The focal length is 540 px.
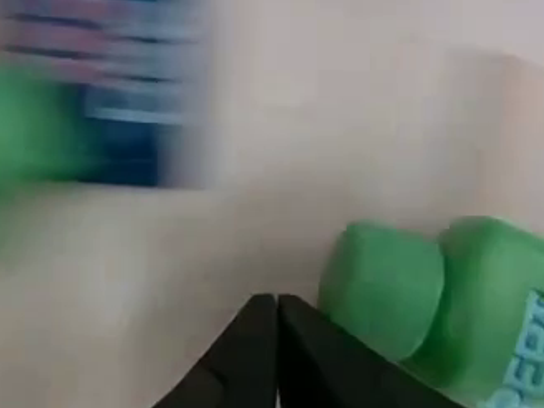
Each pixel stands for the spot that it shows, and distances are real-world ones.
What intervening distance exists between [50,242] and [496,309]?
0.09 metres

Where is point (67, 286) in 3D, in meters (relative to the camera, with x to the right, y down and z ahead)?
(-0.042, 0.017, 0.107)

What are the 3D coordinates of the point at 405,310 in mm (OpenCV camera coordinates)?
(26, 21, 105)

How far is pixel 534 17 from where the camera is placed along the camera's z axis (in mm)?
125

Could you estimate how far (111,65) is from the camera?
0.344 feet

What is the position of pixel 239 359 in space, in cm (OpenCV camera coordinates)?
(-0.5, 2.2, 7.5)

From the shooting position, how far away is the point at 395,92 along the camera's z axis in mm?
120

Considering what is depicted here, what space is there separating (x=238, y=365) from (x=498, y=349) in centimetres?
6.0

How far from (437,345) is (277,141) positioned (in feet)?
0.17

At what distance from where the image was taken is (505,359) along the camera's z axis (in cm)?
10.7

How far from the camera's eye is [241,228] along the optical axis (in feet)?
0.37

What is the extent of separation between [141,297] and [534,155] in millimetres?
90

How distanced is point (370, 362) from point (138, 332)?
0.172 feet

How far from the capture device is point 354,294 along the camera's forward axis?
0.10 m

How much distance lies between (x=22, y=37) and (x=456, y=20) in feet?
0.30

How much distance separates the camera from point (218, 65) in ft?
0.38

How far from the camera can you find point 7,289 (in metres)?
0.10

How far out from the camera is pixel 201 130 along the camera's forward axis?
113mm

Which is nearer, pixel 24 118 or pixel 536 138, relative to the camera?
pixel 24 118

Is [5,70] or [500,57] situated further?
[500,57]
